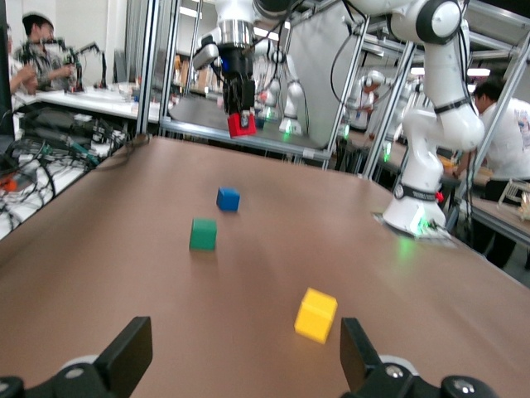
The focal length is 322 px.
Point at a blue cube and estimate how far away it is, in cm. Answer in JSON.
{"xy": [228, 199], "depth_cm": 89.1}
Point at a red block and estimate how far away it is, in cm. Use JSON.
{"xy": [234, 127], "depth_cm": 70.7}
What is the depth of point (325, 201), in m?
1.19
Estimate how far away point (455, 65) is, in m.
0.84
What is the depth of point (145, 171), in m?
1.05
